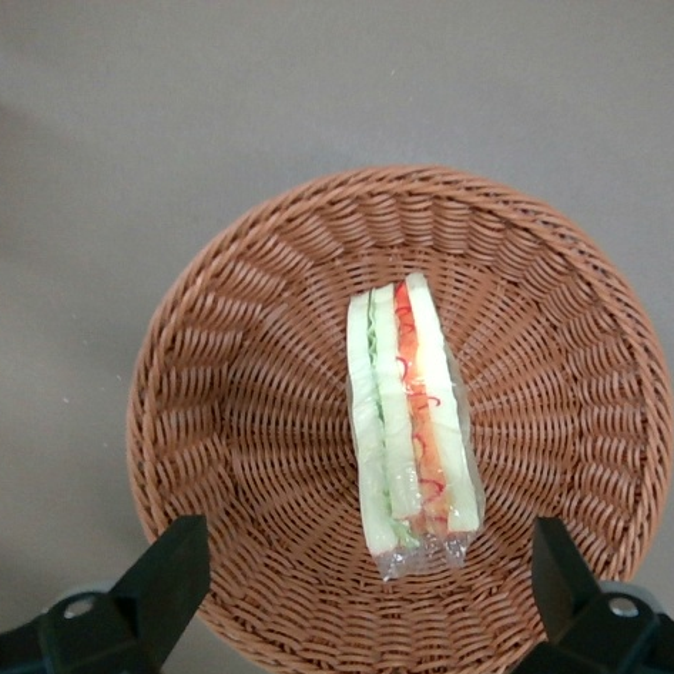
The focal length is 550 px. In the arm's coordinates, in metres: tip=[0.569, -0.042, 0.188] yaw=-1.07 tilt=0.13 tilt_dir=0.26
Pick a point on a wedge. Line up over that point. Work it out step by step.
Wedge: pixel (403, 422)
Where the gripper would land: (381, 465)
Error right in the image ≈ 0.011 m
Error up in the image ≈ 0.016 m
Image right, in the arm's axes = (cos(yaw), sin(yaw)) = (cos(-1.07), sin(-1.07)) = (0.480, -0.877)
Image up, in the arm's axes = (-sin(yaw), cos(yaw)) = (0.877, 0.480)
Move = error right × image right + error up × image up = 0.011 × (0.480, -0.877) + 0.016 × (0.877, 0.480) = (0.019, -0.002) m
Target = tip + move = (0.569, -0.042) + (0.019, -0.002) = (0.588, -0.044) m
Length of the move = √(0.019² + (-0.002)²) = 0.019 m
Lined up to begin with (within 0.02 m)? 0.019 < 0.02, so yes
